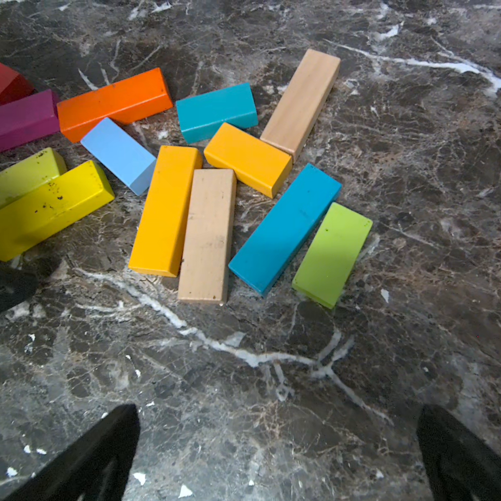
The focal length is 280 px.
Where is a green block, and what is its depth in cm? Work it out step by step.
Position in the image: (332, 254)
Opposite edges: (311, 299), (354, 212)
Apparent size = √((354 - 311)² + (299 - 212)²) = 97 px
Real size ≈ 6.2 cm
Depth = focal length × real size / apparent size = 280 × 6.2 / 97 = 17.9 cm
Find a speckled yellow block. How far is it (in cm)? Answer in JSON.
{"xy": [48, 208], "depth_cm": 20.5}
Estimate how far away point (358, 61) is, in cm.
24.4
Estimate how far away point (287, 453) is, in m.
0.165
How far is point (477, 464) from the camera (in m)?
0.069
